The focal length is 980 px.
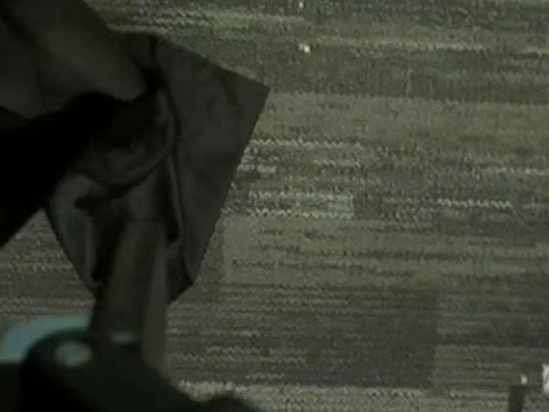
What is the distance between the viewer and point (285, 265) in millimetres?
1460

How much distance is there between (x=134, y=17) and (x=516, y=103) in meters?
0.579

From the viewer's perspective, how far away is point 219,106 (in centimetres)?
139.0

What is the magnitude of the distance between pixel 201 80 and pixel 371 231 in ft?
1.123

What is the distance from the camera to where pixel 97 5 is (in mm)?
1363

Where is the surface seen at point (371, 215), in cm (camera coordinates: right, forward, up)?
(14.4, 146.3, -1.4)

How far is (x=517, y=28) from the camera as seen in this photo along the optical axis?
1441mm

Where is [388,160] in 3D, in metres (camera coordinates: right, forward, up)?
(0.169, 1.451, 0.069)

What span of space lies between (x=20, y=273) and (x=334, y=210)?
18.36 inches

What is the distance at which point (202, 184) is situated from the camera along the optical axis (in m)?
1.408

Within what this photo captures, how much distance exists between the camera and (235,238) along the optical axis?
1.444m

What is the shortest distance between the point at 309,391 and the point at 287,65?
19.37 inches

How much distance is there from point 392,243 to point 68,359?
4.513ft

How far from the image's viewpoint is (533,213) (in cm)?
149.4

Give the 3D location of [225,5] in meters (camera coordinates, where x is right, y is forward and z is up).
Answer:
(-0.071, 1.383, 0.288)

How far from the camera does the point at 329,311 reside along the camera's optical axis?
148.1 cm

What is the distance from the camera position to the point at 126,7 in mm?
1367

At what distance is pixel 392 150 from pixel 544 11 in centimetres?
30.6
